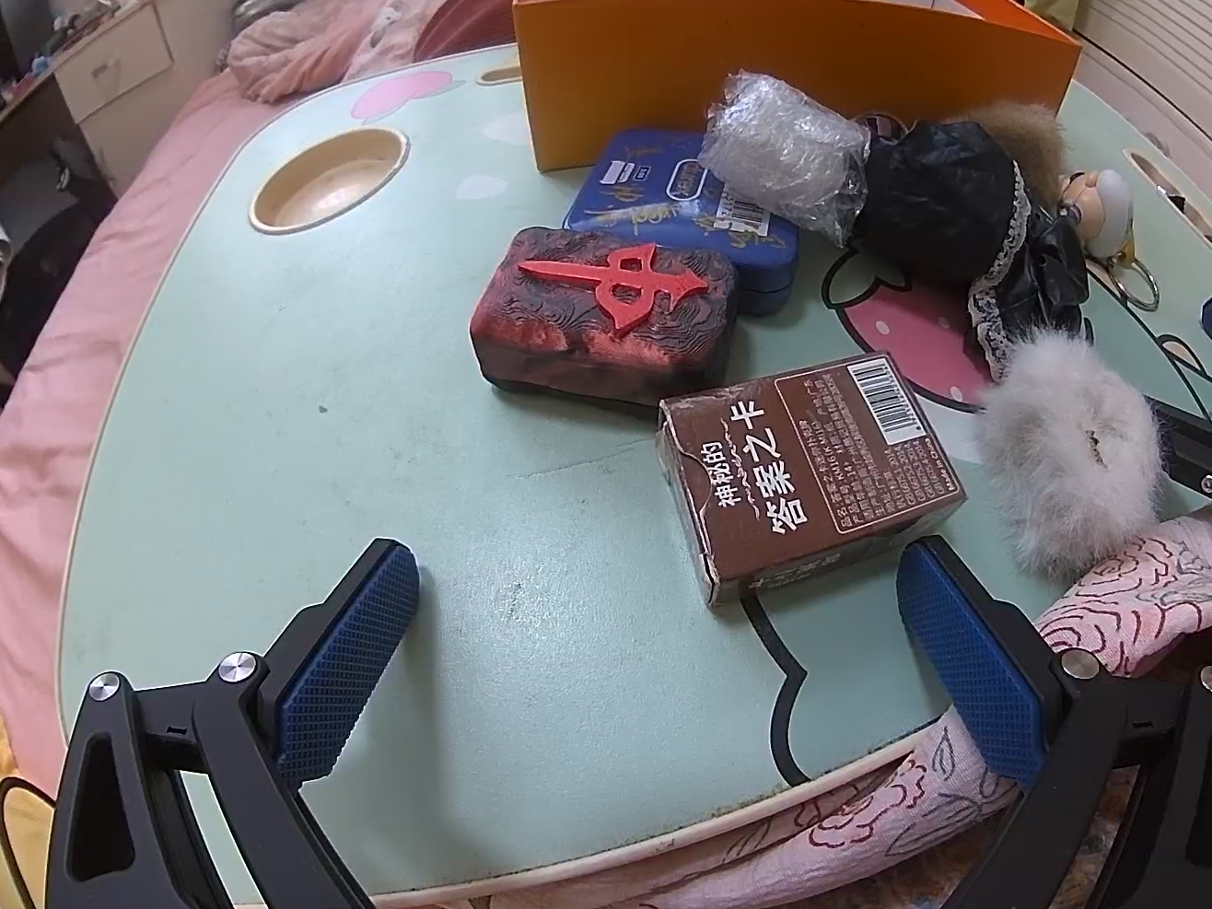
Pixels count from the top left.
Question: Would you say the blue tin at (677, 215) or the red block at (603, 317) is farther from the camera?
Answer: the blue tin

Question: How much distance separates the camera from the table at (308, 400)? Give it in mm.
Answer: 141 mm

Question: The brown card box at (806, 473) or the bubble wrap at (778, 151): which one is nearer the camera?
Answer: the brown card box

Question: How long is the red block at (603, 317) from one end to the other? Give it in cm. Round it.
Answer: 6 cm

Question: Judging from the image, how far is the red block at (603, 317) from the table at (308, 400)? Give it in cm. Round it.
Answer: 9 cm

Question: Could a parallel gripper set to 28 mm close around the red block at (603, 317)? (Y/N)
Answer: N

